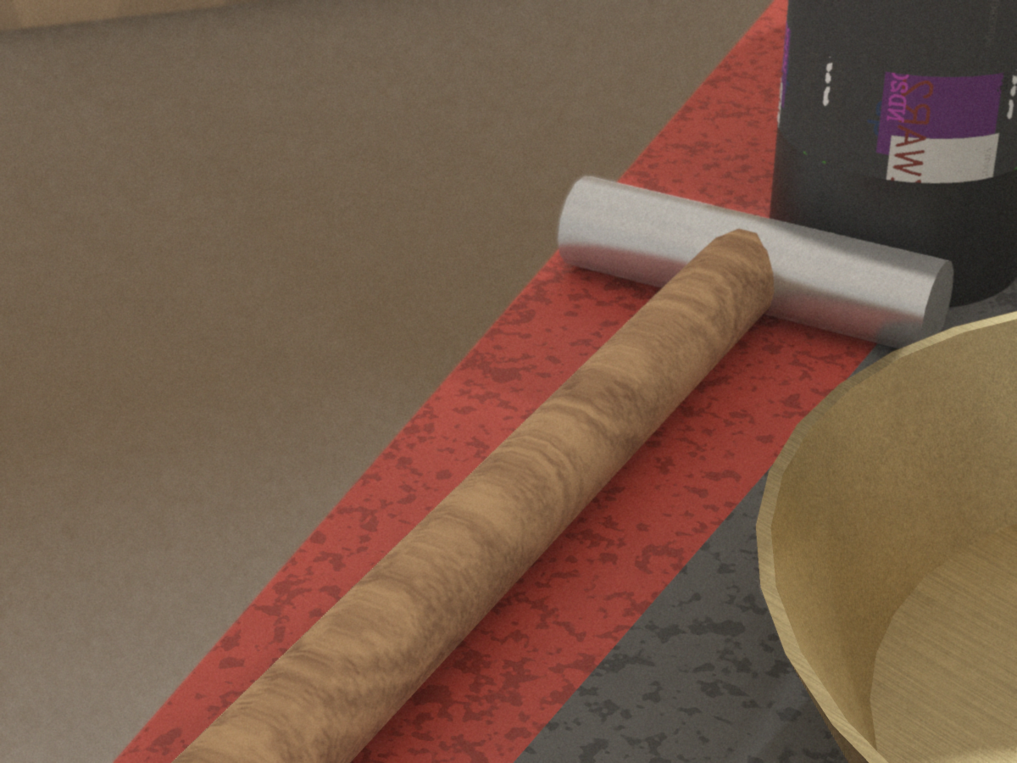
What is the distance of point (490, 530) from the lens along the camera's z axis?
17.65 inches

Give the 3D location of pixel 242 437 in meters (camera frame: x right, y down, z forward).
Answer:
(-0.300, 0.063, 2.314)

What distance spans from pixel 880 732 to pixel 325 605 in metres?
0.127

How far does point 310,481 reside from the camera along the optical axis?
223.7 centimetres

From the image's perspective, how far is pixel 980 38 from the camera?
54.9 cm

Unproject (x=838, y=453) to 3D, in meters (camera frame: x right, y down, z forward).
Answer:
(0.073, 0.016, 0.452)

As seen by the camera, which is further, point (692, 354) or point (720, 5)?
point (720, 5)

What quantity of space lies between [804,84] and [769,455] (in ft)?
0.386

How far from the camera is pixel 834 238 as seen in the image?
569 mm

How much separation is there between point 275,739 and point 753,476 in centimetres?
17.0

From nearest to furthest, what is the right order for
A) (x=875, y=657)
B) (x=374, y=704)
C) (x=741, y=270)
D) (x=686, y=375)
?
(x=374, y=704) < (x=875, y=657) < (x=686, y=375) < (x=741, y=270)

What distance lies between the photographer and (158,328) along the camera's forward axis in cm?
252.8

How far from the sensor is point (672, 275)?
584 millimetres

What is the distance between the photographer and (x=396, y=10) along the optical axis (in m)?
3.511

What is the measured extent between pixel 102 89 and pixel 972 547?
9.349 ft

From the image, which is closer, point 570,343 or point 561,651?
point 561,651

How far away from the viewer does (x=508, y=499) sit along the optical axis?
1.501ft
